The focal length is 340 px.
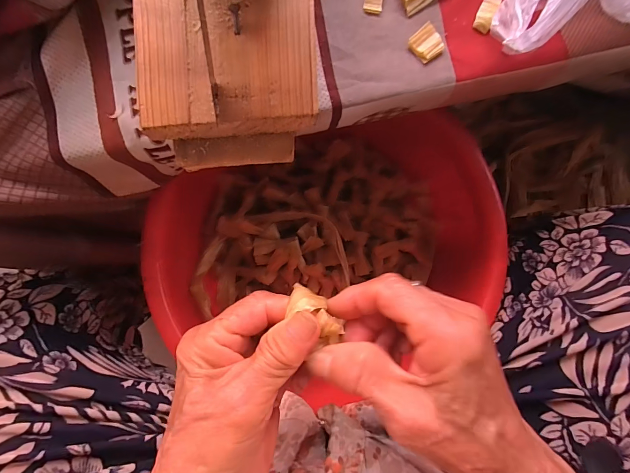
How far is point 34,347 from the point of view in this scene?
232mm

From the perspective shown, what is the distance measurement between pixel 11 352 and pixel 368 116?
283mm

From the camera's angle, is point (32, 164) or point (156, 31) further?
point (32, 164)

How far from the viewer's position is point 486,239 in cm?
32.0

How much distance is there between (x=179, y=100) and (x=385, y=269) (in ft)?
0.983

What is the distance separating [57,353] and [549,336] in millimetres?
346

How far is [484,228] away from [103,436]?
34.2 cm

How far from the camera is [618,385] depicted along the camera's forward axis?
213 millimetres

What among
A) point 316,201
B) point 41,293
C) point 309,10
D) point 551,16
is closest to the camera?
point 309,10

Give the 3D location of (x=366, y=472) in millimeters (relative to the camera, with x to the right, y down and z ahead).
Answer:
(33, 152, 216)

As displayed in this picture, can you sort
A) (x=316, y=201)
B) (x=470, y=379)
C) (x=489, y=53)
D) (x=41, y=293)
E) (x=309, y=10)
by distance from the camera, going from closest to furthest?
(x=470, y=379)
(x=309, y=10)
(x=489, y=53)
(x=41, y=293)
(x=316, y=201)

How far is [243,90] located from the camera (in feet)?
0.541

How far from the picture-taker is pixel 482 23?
0.709 ft

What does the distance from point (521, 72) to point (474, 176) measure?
11.4cm

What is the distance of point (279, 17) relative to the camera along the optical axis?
167 millimetres

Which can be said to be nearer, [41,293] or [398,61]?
[398,61]

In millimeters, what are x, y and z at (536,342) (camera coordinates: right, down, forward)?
(157, 75, 237)

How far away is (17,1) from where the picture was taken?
0.590 ft

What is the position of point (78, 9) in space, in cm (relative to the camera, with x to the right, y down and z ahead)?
(-13.7, -13.2, 19.5)

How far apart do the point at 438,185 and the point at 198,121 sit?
0.285 m

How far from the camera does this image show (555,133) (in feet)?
1.889

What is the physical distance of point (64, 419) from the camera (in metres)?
0.205

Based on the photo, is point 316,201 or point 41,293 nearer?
point 41,293
